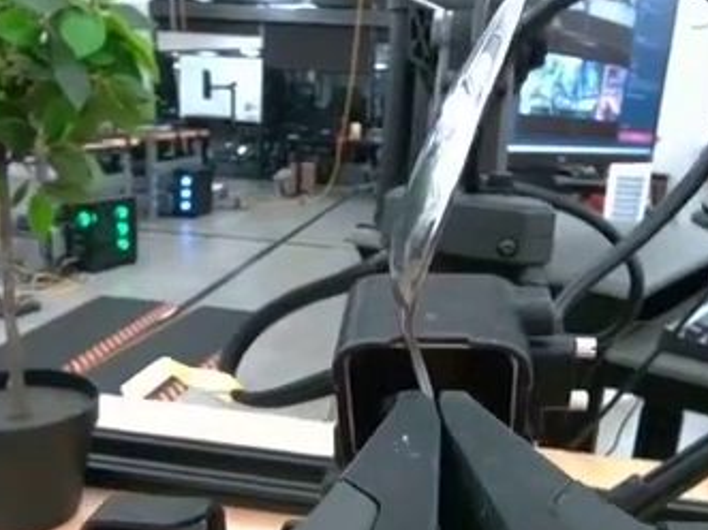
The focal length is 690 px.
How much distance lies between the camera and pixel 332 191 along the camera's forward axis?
234.28 inches

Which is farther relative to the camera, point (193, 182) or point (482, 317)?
point (193, 182)

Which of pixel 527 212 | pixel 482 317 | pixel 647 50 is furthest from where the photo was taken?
pixel 647 50

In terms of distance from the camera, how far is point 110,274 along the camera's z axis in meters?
4.33

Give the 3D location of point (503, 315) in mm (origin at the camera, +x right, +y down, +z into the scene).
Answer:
(39, 13, 181)

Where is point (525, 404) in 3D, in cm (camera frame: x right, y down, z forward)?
(4.5, 3.7, 17.8)

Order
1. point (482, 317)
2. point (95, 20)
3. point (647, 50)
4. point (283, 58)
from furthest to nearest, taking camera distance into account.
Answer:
point (283, 58) → point (647, 50) → point (95, 20) → point (482, 317)

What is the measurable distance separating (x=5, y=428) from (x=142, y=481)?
134 mm

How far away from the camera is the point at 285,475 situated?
59.1 centimetres

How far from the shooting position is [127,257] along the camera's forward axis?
4.66 meters

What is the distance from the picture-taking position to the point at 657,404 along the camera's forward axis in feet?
2.56

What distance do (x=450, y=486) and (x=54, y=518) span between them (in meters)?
0.52

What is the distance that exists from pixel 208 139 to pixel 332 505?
5882 millimetres

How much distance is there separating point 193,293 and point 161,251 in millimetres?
1113

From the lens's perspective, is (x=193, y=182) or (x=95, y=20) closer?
(x=95, y=20)

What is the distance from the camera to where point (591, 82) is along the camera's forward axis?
1.12m

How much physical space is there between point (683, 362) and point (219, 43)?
5.30m

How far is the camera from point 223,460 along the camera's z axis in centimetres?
60.4

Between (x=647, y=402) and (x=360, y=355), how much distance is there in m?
0.72

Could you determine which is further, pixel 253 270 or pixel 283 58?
pixel 283 58

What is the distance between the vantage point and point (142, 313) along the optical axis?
3.62 meters

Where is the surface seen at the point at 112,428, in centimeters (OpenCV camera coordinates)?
(-22.7, 15.4, 64.5)

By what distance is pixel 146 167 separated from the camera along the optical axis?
17.993 feet
